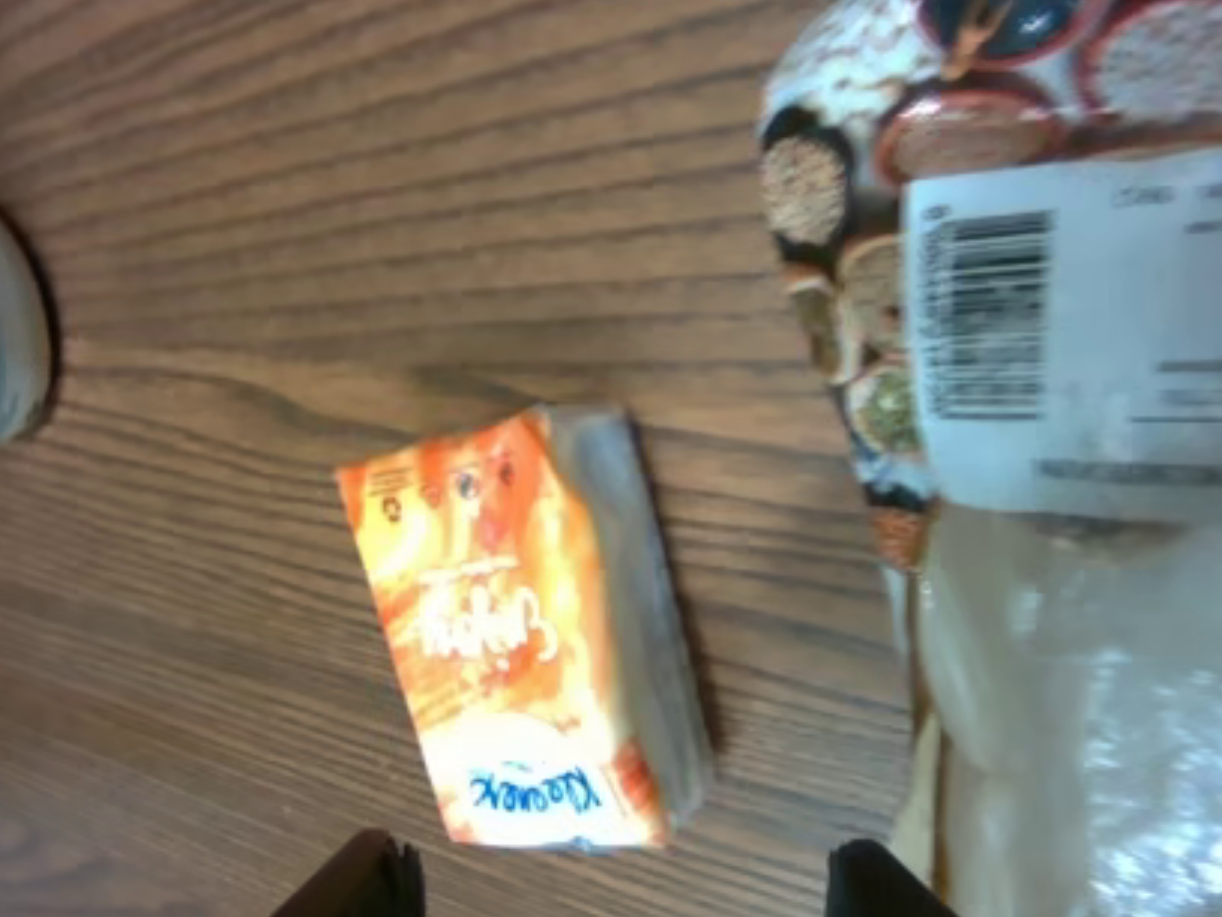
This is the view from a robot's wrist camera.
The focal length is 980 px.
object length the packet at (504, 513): 7 cm.
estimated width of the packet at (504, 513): 5 cm.
